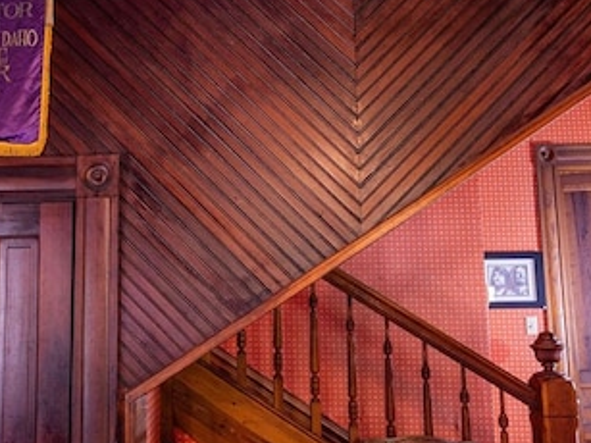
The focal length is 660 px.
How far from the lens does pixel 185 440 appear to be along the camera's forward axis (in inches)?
146

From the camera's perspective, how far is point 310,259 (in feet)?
7.85

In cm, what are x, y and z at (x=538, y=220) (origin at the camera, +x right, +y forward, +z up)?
(179, 527, 0)

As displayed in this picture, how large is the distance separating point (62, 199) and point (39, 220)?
12 cm

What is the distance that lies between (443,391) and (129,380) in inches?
110

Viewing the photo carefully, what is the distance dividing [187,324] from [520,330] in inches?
136

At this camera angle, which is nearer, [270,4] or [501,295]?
[270,4]

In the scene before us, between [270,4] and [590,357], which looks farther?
[590,357]

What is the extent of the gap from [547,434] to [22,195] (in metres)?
2.60

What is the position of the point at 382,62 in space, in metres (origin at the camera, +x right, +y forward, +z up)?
(0.31, 2.50, 0.58)

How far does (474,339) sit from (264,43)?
2.96 m

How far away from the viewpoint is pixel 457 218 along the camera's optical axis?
4830mm

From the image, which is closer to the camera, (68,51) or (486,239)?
(68,51)

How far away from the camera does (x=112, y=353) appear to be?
228 cm

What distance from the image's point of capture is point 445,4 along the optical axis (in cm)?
254

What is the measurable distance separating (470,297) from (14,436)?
10.9 ft

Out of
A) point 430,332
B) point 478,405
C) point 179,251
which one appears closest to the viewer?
point 179,251

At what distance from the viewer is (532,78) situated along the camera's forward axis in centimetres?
247

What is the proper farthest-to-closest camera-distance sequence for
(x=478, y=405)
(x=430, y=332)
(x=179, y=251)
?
(x=478, y=405) → (x=430, y=332) → (x=179, y=251)

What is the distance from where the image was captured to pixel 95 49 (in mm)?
2445

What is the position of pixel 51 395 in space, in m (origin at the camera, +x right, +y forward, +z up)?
(-0.88, 2.26, -0.63)

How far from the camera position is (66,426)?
7.38 ft

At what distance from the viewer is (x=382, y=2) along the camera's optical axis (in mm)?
2531
